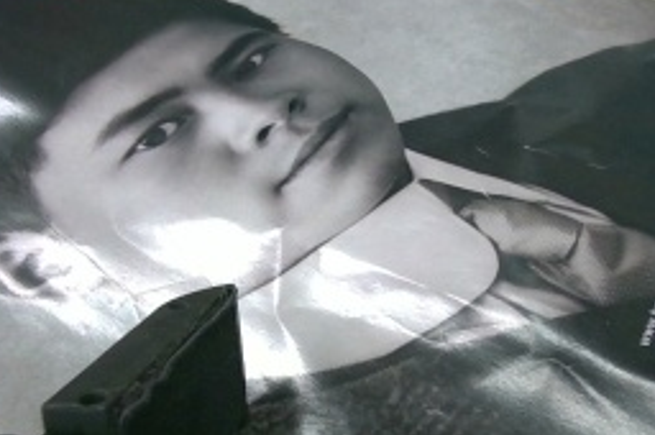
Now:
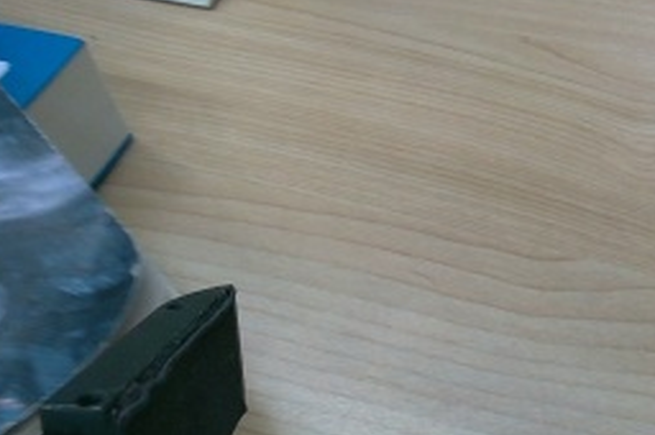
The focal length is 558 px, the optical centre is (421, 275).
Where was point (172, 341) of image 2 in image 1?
on the gripper
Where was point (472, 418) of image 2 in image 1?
out of view
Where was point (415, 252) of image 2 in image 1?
out of view
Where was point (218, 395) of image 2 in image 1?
on the gripper
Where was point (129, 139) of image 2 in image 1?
out of view
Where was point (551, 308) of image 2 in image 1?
out of view
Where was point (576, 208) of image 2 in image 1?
out of view
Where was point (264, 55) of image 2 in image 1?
out of view
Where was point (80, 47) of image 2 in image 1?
out of view
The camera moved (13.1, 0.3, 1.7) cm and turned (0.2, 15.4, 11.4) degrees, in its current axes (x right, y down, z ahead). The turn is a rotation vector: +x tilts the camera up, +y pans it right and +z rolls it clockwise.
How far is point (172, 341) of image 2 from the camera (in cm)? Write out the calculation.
Same point in image 1: it moves with the camera, so can't triangulate
Depth by eye ~ 7.3 cm
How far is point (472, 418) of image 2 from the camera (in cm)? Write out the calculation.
Same point in image 1: out of view, so can't triangulate
Depth by eye ~ 14.0 cm
